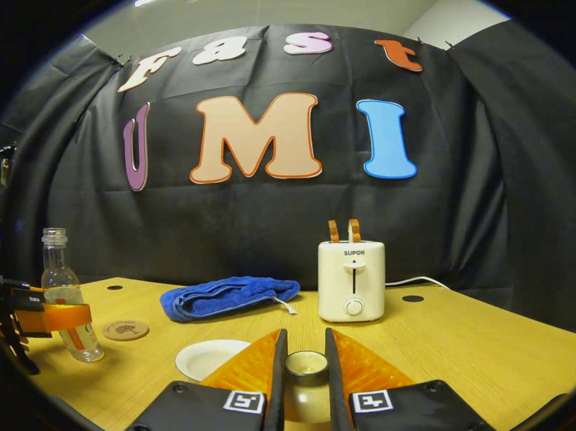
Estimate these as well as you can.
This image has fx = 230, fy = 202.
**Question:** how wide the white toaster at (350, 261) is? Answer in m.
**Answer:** 0.13 metres

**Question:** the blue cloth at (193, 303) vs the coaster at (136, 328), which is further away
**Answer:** the blue cloth

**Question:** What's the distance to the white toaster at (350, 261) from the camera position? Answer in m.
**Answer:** 0.41 metres

